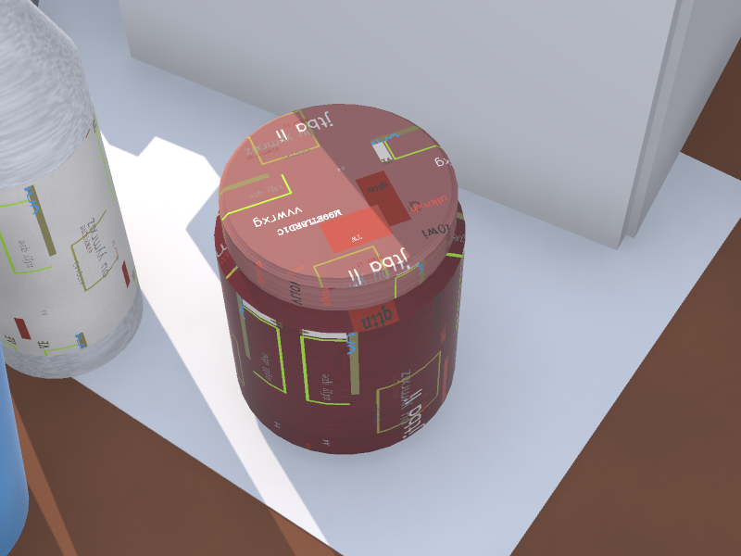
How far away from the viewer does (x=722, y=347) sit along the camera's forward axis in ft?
1.521

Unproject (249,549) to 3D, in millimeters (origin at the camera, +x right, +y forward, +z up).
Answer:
(-39, 419, -88)

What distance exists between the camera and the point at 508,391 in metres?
0.453

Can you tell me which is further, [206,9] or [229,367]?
[206,9]

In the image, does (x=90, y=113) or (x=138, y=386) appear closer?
(x=90, y=113)

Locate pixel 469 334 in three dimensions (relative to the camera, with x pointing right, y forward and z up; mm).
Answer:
(35, 467, -20)

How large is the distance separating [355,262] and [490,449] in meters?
0.108

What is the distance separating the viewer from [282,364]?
1.294 ft

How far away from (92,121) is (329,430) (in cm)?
12.3

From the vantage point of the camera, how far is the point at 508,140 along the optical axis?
473 mm

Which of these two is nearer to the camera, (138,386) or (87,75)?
(138,386)

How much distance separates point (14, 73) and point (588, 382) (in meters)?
0.220

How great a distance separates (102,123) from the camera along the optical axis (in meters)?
0.530

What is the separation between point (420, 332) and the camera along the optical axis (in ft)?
1.275

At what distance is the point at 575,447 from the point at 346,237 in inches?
4.91

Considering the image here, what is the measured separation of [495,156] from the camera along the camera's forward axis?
0.483 metres

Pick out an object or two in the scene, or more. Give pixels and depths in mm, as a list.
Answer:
- jar [341,275]: 361 mm

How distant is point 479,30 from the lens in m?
0.439
